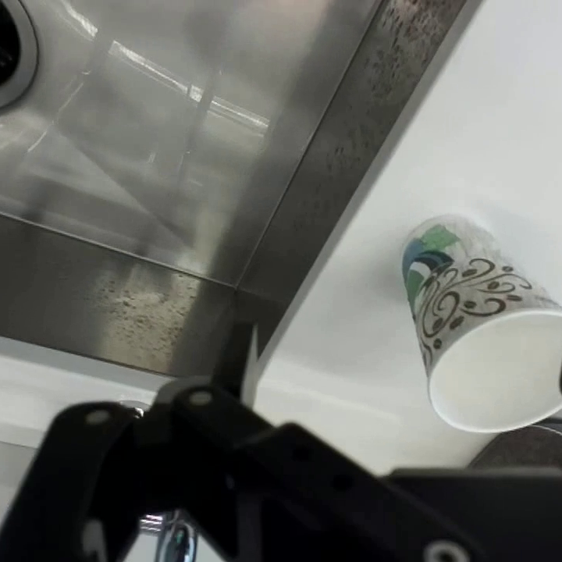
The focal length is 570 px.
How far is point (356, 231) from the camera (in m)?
0.36
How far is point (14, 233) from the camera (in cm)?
51.3
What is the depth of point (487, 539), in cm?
8.1
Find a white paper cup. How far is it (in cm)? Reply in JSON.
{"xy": [492, 325], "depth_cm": 26.9}
